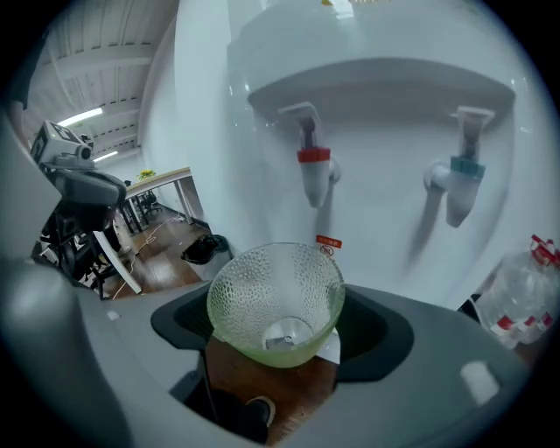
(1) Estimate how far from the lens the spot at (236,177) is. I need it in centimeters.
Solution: The depth is 48.0 centimeters.
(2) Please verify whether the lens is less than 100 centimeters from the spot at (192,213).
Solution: No
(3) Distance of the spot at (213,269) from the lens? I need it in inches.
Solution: I'd estimate 26.1 inches.
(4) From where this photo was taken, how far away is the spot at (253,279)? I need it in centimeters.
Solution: I'd estimate 10.1 centimeters.
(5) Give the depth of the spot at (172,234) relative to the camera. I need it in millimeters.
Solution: Around 1706 millimeters.
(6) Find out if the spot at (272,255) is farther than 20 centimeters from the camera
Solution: No
